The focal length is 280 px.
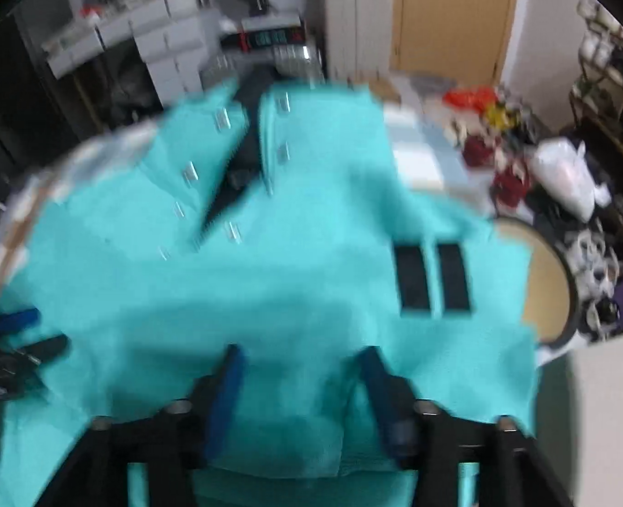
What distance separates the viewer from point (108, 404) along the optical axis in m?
0.120

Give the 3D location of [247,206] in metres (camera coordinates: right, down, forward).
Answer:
(-0.045, -0.034, 0.196)

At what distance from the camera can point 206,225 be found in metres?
0.211

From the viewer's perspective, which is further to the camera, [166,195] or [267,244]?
[166,195]

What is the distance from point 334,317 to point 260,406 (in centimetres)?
6.1

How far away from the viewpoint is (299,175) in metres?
0.200

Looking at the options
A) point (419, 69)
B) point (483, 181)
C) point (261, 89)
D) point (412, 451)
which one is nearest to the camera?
point (412, 451)

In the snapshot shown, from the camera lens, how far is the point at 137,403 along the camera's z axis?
12.1cm

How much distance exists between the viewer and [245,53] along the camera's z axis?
2.669 ft

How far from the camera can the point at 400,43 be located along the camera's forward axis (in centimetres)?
125.7

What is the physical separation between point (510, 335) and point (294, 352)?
0.127 meters

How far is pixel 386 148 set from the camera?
20.3 cm

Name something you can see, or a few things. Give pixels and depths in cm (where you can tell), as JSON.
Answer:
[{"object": "jacket", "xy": [296, 253], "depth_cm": 17.6}, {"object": "round tan table", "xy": [548, 290]}]

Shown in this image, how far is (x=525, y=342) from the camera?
0.407ft

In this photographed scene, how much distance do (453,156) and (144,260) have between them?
31.5cm

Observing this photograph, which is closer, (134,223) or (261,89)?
(134,223)

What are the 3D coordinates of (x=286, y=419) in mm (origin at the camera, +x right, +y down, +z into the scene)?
(-11, 77, 115)

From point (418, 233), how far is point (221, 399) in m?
0.149
